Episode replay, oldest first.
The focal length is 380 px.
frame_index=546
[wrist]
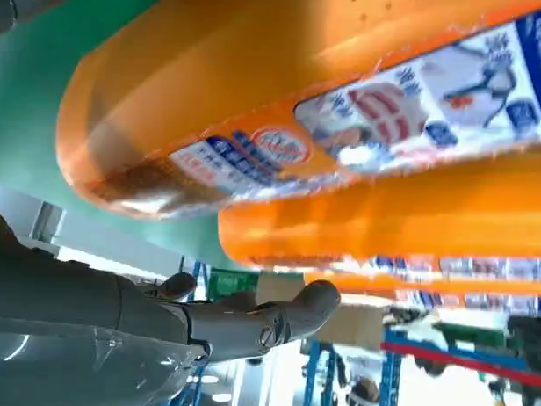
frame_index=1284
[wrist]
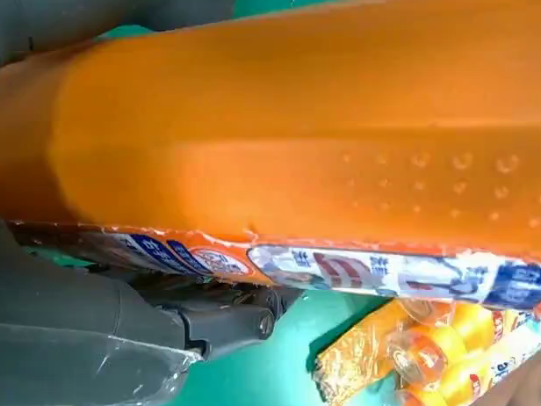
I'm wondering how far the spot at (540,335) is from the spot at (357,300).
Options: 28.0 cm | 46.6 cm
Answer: 28.0 cm
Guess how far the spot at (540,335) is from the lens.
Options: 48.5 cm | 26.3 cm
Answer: 48.5 cm
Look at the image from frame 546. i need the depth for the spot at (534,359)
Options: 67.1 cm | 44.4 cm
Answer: 67.1 cm
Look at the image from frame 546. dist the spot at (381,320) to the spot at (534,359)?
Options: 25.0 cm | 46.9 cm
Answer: 25.0 cm
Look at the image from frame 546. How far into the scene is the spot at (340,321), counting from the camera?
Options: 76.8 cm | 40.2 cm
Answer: 76.8 cm
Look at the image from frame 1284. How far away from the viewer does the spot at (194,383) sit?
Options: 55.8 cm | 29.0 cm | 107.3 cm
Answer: 29.0 cm
